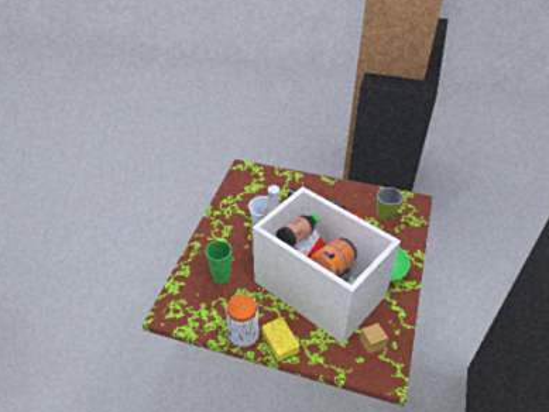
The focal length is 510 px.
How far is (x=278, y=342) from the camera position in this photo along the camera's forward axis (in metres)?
1.260

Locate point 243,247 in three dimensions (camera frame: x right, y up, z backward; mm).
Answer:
(-93, -126, -1534)

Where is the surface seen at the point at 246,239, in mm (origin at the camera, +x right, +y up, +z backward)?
(-86, -103, -1559)

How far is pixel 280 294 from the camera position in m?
1.384

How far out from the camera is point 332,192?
5.609 feet

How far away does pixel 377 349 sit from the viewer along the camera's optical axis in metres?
1.285

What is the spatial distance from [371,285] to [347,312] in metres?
0.095

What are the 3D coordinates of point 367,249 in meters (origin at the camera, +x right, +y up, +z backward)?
(0.239, -0.113, -1.339)

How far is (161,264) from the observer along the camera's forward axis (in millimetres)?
2701

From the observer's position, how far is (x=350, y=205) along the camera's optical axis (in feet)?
5.467

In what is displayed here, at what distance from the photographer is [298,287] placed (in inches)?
51.12

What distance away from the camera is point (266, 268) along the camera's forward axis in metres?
1.360

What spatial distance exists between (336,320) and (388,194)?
51.6 cm

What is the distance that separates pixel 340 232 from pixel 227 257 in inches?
12.08

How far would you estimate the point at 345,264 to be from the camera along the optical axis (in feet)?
4.298
